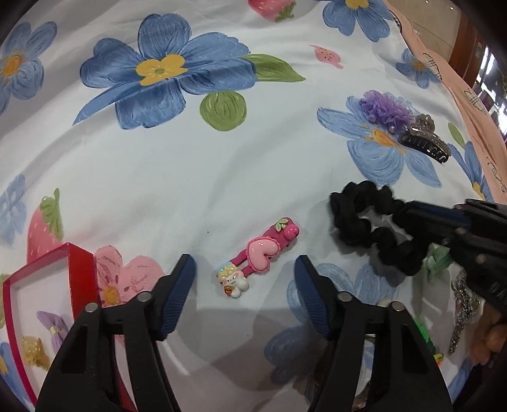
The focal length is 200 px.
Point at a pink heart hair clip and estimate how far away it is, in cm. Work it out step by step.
Position in the image: (261, 249)
Opposite edges: (223, 288), (293, 222)
Size in pixels = √((293 - 223)² + (288 - 222)²) = 96 px
Real size ≈ 5.8 cm
Depth = focal length × real size / size in pixels = 200 × 5.8 / 96 = 12.1 cm
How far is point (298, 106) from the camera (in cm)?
19.1
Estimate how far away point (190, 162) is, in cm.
14.9
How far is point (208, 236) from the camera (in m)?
0.12
